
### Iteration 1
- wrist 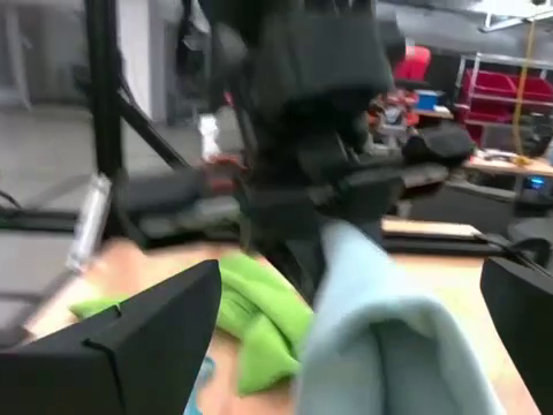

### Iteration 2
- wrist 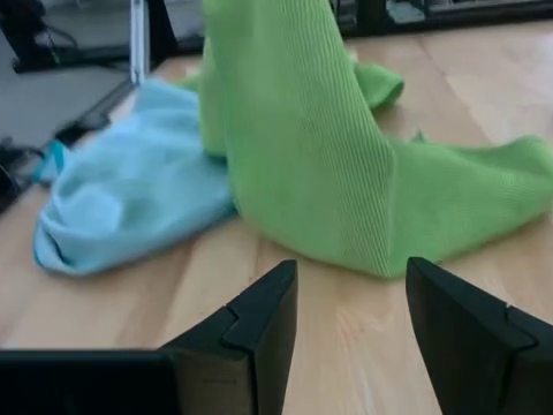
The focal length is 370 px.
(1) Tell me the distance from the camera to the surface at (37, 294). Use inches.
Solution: 10.0 in
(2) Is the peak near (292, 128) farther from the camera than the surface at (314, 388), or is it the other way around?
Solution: the peak near (292, 128)
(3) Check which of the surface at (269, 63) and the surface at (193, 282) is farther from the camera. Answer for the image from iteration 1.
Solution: the surface at (269, 63)
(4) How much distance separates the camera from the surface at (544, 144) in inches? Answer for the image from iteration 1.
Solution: 99.4 in
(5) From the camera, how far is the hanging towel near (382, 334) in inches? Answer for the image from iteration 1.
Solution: 4.8 in
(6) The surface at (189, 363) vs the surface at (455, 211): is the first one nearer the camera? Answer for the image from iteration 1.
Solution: yes
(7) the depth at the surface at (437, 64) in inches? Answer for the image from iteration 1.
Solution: 166.4 in
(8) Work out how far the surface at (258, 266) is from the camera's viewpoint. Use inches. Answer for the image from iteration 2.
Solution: 9.4 in
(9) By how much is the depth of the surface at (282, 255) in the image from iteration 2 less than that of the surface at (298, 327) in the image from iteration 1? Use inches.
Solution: 5.9 in
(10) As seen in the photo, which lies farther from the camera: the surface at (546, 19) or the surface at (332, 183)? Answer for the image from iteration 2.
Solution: the surface at (546, 19)
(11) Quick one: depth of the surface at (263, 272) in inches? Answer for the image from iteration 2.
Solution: 9.2 in
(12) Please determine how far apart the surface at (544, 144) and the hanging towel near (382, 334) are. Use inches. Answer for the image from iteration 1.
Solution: 122.8 in
